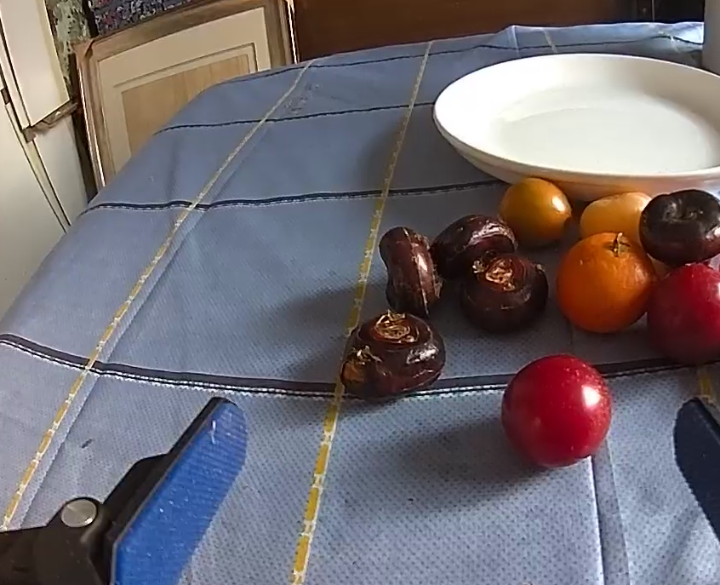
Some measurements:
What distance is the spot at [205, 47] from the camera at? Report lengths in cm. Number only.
116.7

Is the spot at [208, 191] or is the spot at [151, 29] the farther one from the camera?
spot at [151, 29]

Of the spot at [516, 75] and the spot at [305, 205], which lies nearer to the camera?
spot at [305, 205]

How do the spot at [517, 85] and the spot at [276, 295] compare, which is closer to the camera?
spot at [276, 295]

